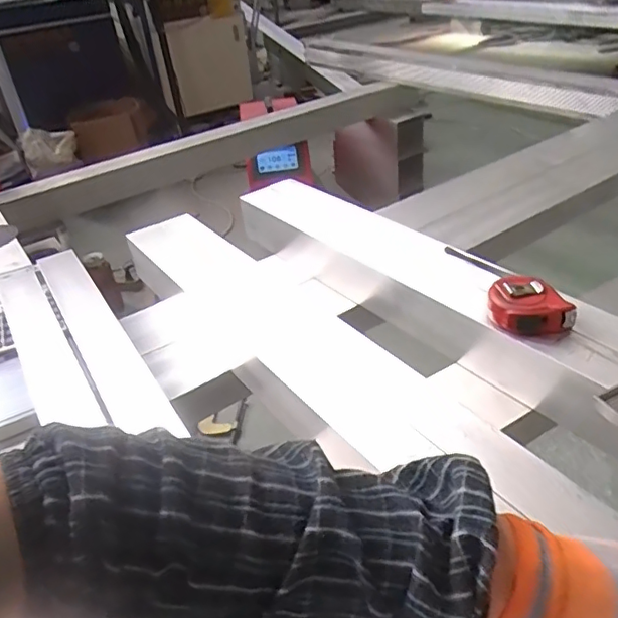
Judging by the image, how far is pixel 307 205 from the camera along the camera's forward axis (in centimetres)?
85.3

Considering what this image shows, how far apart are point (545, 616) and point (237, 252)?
657mm

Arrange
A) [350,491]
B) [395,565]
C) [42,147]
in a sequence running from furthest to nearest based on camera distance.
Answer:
[42,147]
[350,491]
[395,565]

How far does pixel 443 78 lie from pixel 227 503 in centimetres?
225.8

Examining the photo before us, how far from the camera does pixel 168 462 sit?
0.933ft

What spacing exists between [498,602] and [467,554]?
0.105 feet

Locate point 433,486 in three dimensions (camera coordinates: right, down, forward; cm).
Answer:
(7.2, 10.3, 33.5)

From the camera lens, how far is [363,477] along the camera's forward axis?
0.32 meters

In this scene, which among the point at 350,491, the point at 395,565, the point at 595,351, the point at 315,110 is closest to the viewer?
the point at 395,565

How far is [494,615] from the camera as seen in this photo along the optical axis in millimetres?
282

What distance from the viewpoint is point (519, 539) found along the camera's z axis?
0.986 ft

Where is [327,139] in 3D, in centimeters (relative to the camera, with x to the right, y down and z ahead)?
(7.8, -71.2, 243.1)

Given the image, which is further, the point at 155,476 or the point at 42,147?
the point at 42,147

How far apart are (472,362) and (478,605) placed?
0.40 meters

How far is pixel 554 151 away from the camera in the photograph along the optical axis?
1.11 m

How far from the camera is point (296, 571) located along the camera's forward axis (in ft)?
0.90

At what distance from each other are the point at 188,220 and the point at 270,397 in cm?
30.4

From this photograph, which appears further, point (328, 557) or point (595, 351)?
point (595, 351)

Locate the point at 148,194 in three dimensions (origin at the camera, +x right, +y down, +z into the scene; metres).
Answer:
(-0.568, -0.405, 2.049)

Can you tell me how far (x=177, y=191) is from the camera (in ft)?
7.16

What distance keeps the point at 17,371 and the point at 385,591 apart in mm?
565

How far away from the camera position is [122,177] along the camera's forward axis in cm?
187.6

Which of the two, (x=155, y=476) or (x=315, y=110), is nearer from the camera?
(x=155, y=476)
